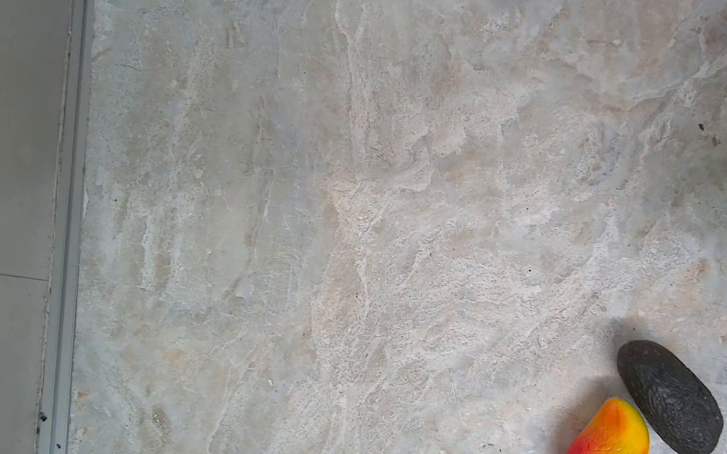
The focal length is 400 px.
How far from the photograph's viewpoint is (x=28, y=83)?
425 millimetres

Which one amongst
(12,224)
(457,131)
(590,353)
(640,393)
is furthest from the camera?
(12,224)

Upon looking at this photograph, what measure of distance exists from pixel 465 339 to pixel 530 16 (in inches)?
11.68

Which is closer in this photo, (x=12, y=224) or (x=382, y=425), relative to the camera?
(x=382, y=425)

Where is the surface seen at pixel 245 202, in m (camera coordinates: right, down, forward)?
(-0.101, -0.019, 0.379)

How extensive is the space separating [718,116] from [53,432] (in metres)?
0.66

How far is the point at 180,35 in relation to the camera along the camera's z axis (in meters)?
0.42

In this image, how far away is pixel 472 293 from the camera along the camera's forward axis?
0.34m

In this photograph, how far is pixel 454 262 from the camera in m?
0.35

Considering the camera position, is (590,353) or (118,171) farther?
(118,171)

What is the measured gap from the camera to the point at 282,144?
15.19 inches

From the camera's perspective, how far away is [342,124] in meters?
0.38

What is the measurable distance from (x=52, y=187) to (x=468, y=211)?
393 mm

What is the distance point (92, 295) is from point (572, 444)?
0.42 metres

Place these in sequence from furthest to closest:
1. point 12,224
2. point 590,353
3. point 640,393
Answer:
point 12,224 → point 590,353 → point 640,393

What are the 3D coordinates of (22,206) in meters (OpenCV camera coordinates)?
(-0.296, -0.015, 0.407)

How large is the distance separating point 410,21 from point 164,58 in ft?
0.76

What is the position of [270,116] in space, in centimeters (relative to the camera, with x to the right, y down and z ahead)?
(-8.1, -9.2, 39.2)

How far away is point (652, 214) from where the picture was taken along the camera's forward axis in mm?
338

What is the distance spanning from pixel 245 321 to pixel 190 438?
0.10 m

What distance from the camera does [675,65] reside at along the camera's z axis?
1.189 feet

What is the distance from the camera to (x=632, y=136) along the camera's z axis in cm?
35.3

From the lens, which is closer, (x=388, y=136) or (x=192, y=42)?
(x=388, y=136)
